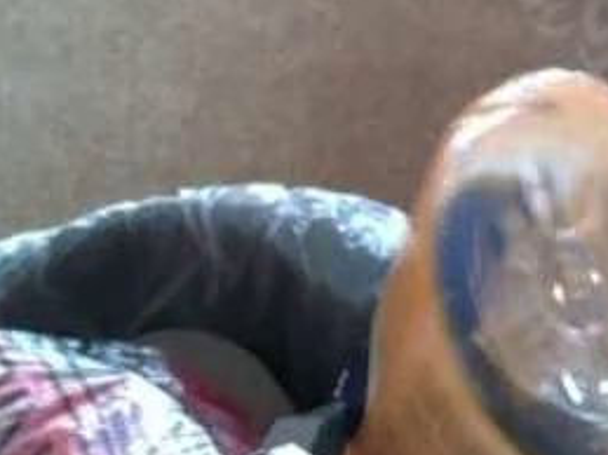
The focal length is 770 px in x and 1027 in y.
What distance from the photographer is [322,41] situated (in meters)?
0.735

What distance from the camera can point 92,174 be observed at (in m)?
0.672

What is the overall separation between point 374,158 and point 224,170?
0.124m

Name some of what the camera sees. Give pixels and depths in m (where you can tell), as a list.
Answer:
- orange label (552,289)
- liner (177,245): 0.275 m

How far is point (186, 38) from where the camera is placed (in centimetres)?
75.1

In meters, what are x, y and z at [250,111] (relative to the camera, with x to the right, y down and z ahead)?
(-0.043, -0.077, 0.696)

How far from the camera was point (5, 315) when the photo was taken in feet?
0.895

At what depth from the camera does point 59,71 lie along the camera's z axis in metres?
0.740

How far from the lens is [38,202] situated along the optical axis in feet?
2.176

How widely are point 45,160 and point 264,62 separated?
188 millimetres

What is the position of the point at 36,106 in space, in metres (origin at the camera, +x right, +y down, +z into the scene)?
(-0.220, -0.079, 0.718)

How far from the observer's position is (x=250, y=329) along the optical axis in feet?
0.884

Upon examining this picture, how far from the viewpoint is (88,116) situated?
709 millimetres
